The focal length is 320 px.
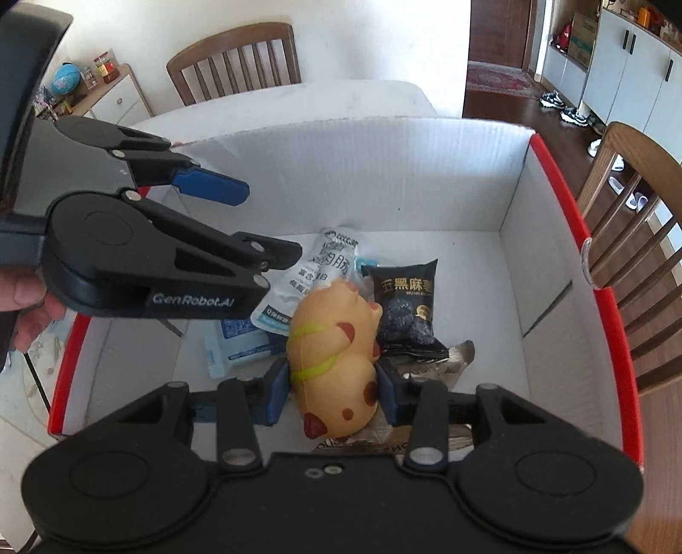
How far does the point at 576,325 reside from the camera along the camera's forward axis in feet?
0.43

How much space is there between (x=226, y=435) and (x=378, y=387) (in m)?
0.08

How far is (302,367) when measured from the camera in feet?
0.42

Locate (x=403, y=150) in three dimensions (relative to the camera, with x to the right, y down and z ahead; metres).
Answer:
(0.047, -0.096, 0.198)

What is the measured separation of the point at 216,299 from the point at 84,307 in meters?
0.05

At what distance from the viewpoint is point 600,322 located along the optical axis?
0.356 ft

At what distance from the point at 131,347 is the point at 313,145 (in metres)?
0.18

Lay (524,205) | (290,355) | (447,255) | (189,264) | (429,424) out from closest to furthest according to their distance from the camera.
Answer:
(429,424) → (189,264) → (290,355) → (524,205) → (447,255)

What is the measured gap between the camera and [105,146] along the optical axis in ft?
0.37

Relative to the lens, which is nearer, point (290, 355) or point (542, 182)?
point (290, 355)

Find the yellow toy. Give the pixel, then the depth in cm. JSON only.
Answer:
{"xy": [333, 353], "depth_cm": 12.8}

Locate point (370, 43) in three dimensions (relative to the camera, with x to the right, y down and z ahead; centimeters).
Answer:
(12.6, -86.3, 85.5)

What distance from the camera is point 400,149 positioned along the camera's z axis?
19.7cm

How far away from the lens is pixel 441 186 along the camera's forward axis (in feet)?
0.72

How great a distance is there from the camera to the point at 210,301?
107mm

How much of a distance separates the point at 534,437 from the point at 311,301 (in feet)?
0.36

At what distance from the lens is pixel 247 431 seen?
6.6cm

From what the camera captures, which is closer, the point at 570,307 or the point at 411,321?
the point at 570,307
